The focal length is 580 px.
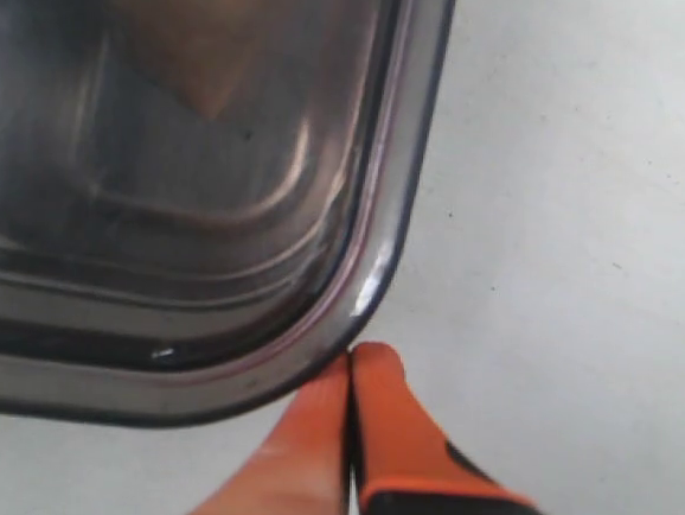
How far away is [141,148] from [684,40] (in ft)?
0.566

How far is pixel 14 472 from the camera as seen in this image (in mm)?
173

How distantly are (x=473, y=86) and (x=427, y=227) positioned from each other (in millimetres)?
46

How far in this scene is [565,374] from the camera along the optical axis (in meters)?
0.193

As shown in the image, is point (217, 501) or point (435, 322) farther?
point (435, 322)

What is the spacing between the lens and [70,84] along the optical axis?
162mm

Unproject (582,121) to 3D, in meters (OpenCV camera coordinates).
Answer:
(0.076, -0.043, 0.185)

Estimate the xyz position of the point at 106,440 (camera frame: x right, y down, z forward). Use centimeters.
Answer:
(-6.9, 5.3, 17.5)

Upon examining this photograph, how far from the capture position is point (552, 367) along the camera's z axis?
193 mm

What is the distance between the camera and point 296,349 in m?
0.105

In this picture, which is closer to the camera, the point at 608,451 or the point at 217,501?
the point at 217,501

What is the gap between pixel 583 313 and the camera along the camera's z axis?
192 millimetres

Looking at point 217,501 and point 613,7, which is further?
point 613,7

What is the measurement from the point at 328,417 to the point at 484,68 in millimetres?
130

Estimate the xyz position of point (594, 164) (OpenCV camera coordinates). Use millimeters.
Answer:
(81, -30, 187)

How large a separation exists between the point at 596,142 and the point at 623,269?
0.042 m

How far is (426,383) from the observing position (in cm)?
18.8

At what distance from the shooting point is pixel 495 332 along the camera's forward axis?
189 millimetres

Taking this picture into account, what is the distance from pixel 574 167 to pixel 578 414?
81 mm

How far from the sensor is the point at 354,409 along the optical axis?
9.6cm

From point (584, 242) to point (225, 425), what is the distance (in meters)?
0.127
